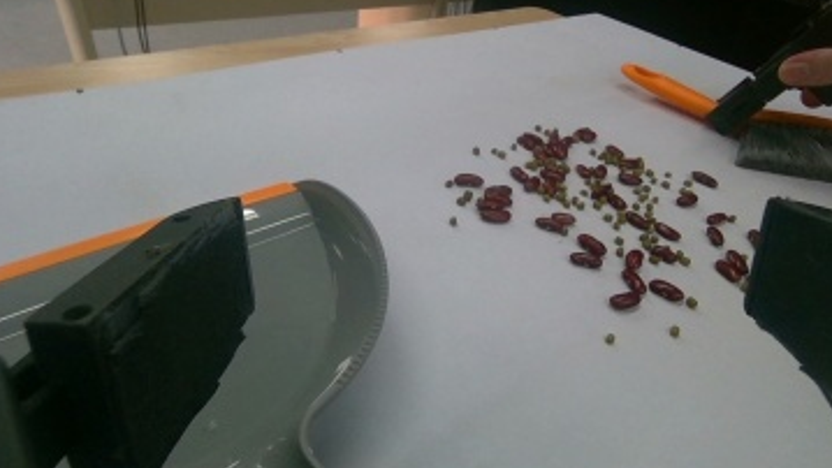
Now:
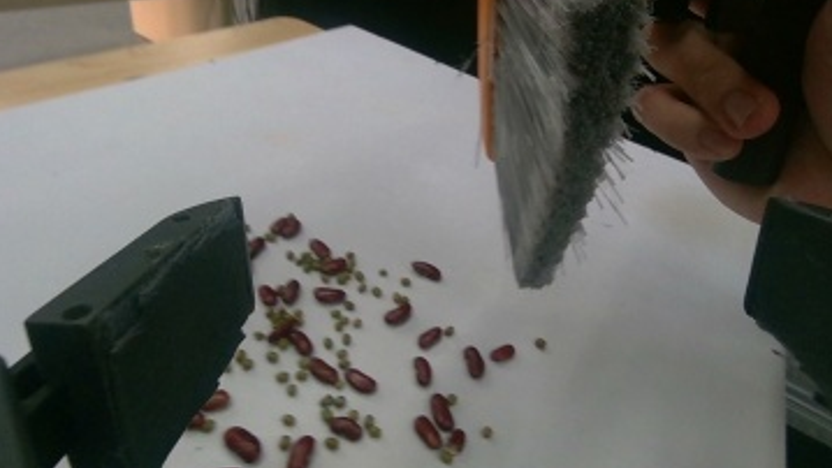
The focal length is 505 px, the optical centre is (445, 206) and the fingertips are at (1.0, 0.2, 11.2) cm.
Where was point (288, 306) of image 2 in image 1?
[601, 180]
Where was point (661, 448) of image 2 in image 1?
out of view
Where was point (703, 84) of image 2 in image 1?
out of view
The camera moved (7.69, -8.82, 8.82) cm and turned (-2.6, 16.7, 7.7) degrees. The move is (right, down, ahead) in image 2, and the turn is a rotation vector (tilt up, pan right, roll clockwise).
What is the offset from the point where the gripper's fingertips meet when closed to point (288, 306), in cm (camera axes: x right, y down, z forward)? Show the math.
Match in image 1: (601, 180)
Lens distortion: small
Without the rotation = (601, 180) rotated by (2.6, -16.7, -7.7) degrees = (444, 148)
Parallax in y = 148 - 306 = -158 px
Pixels from centre = 148 - 206 = -58 px
Depth = (focal length * move down - pixels from centre * move ahead) / parallax = (505 * (-8.82) - (-58) * 8.82) / (-158) = (-4454.1 - (-511.56)) / (-158) = -3942.54 / (-158) = 25.0 cm
Right of the camera = (x - centre x) * depth / focal length = (288 - 445) * 25.0 / 505 = -7.8 cm
Down from the camera = (y - centre y) * depth / focal length = (306 - 206) * 25.0 / 505 = 5.0 cm
From the fingertips = (right, down, depth) - fingertips = (-7.8, 5.0, 25.0) - (1.0, 0.2, 11.2) = (-8.8, 4.8, 13.8) cm
Between the fingers? no
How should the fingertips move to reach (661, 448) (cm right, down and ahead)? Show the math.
Match in image 1: out of view, so can't triangulate
Depth ~ 22.7 cm
Right of the camera ~ 9.8 cm
Down from the camera ~ 11.0 cm
From the fingertips = (right, down, depth) - fingertips = (9.8, 11.0, 22.7) - (1.0, 0.2, 11.2) = (8.8, 10.8, 11.5) cm
Between the fingers? no
